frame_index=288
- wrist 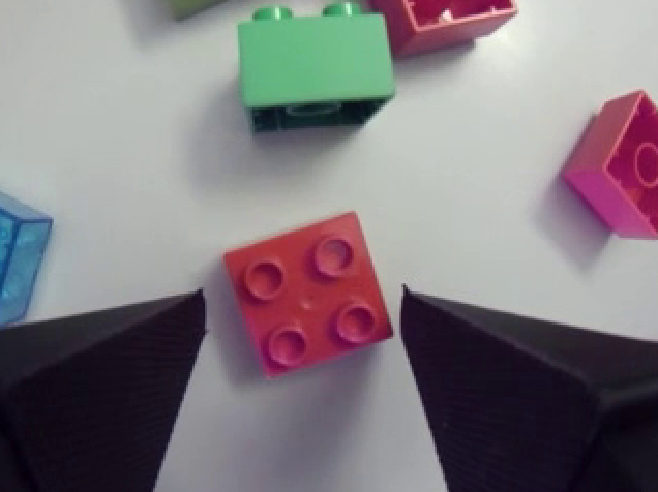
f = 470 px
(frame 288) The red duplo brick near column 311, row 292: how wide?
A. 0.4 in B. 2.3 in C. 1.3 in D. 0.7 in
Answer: C. 1.3 in
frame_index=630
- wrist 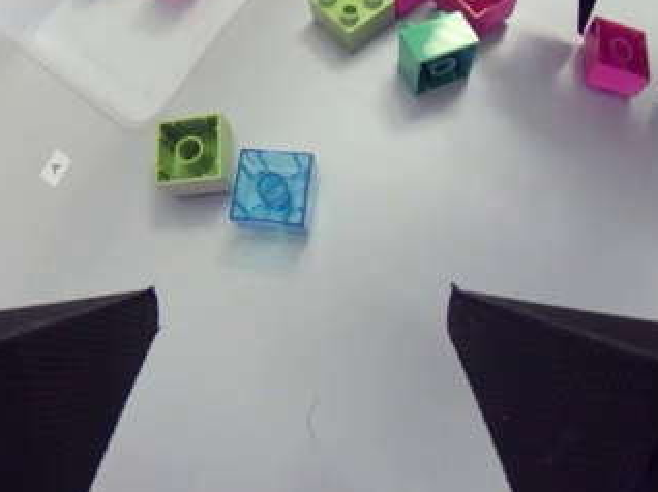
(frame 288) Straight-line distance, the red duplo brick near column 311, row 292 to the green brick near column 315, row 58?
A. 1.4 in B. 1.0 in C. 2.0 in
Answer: C. 2.0 in
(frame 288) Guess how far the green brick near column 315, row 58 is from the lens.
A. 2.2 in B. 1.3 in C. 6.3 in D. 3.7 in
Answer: D. 3.7 in
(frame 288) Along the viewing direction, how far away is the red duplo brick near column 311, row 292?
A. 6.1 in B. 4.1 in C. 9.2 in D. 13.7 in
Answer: B. 4.1 in
